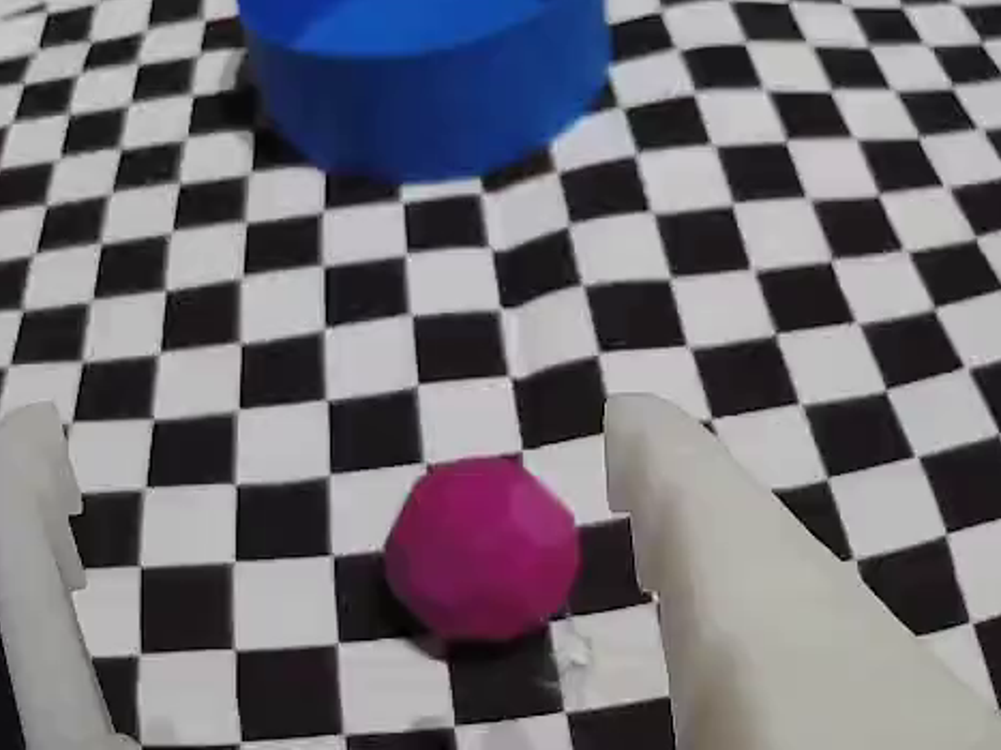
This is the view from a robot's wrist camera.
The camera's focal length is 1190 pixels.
the checkered worktop observed depth:
286mm
width of the pink ball:
33mm
shallower of the blue box and the pink ball:
the pink ball
